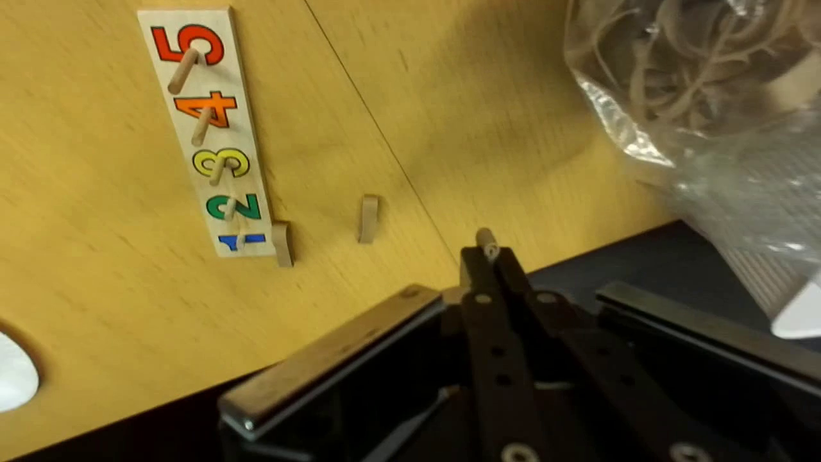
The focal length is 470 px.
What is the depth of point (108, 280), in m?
0.44
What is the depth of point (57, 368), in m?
0.53
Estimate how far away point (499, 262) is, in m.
0.16
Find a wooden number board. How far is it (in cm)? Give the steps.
Position in the image: (224, 136)
Opposite edges: (181, 147), (254, 127)
Size in pixels = √((254 - 181)² + (147 - 127)²) = 76 px
Physical size ≈ 5.6 cm
Depth = focal length × physical size / size in pixels = 470 × 5.6 / 76 = 34.6 cm
